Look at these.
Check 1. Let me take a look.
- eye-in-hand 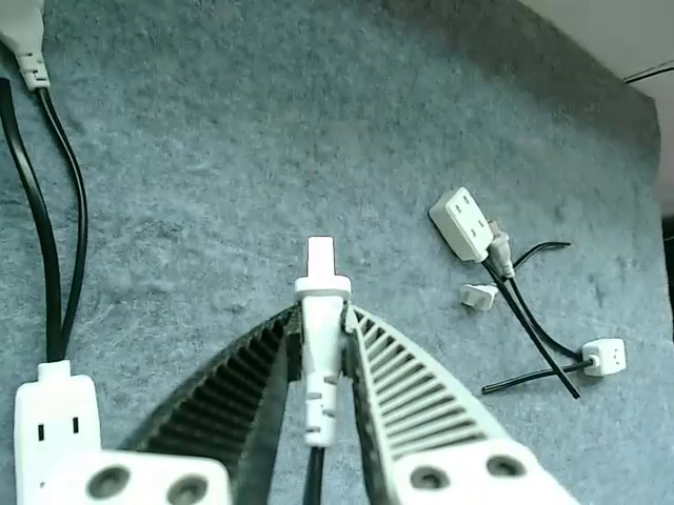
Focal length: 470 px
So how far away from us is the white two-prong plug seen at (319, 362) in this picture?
13.2 cm
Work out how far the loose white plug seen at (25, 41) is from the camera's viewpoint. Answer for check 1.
22.0 cm
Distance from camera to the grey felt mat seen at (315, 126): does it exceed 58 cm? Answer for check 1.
No
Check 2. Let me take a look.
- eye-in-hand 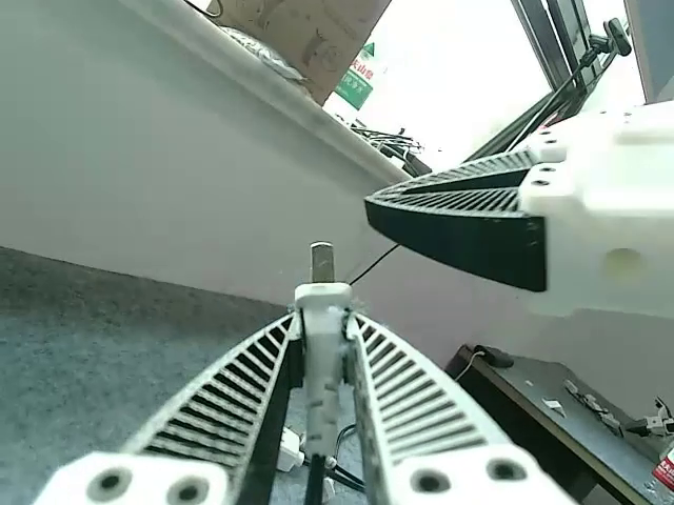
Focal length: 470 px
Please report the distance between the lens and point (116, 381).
36.6 cm
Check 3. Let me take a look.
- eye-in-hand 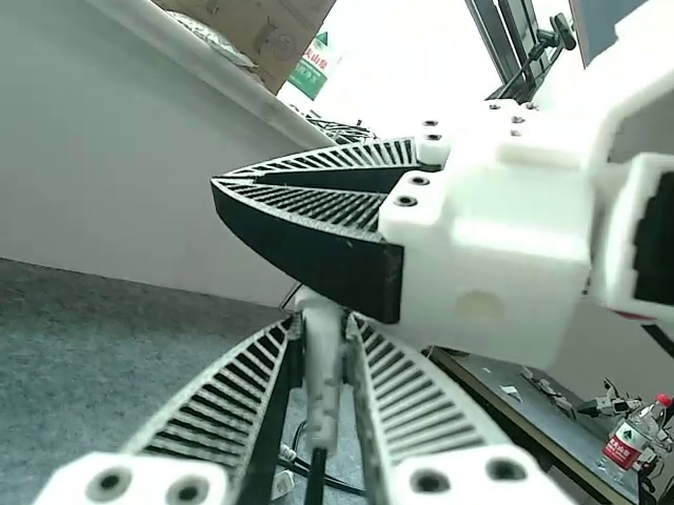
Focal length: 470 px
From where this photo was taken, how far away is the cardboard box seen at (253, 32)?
50.1 cm
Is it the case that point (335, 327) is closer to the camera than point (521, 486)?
No
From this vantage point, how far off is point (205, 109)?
49.5 cm
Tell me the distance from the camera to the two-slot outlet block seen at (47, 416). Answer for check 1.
20.1 cm
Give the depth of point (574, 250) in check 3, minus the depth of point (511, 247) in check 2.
-2.0 cm
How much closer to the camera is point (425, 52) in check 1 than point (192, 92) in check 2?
7.6 cm
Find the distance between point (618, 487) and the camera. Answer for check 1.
45.3 cm
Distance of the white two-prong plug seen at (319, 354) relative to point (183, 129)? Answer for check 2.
41.0 cm
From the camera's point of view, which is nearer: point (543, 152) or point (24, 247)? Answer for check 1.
Point (24, 247)
